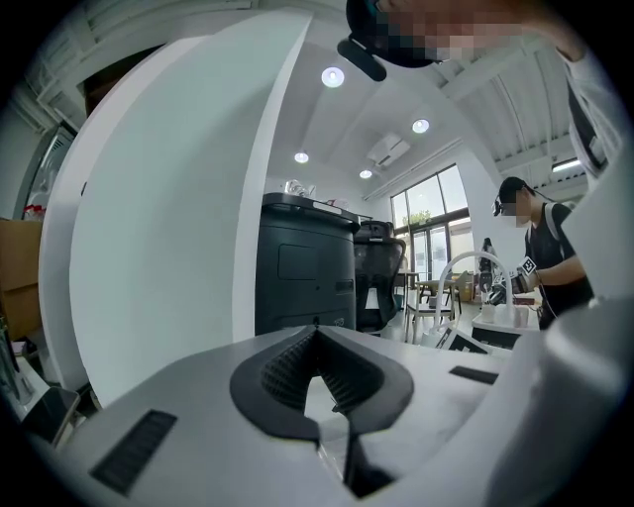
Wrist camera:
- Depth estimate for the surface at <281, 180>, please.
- 527.4 cm, roughly.
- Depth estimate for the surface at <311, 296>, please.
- 53.8 cm, roughly.
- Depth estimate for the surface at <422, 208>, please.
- 473.1 cm, roughly.
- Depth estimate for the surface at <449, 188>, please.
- 375.0 cm, roughly.
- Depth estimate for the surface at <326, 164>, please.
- 538.2 cm, roughly.
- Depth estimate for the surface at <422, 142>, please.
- 371.5 cm, roughly.
